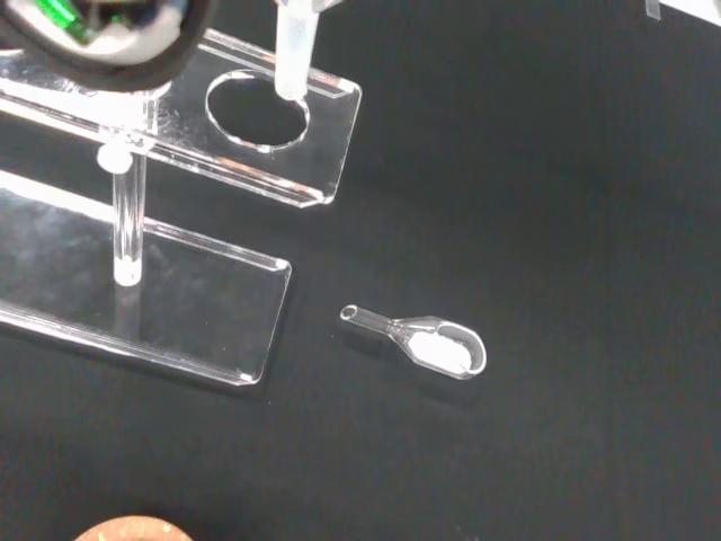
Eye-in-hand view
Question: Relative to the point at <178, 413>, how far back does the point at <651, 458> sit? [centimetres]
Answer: 8.4 centimeters

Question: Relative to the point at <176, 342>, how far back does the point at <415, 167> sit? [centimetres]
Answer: 14.0 centimeters

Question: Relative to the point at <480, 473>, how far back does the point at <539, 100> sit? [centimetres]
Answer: 21.7 centimeters

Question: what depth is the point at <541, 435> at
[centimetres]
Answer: 48.1 centimeters

